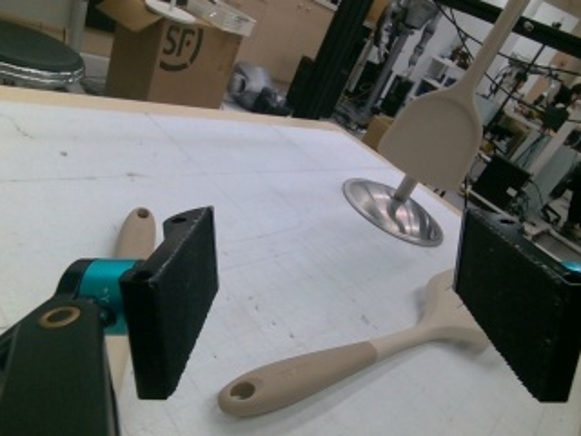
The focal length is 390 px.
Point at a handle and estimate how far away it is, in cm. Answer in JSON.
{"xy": [287, 380], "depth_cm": 20.8}
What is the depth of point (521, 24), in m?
0.98
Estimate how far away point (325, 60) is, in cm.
143.3
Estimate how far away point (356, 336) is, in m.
0.29
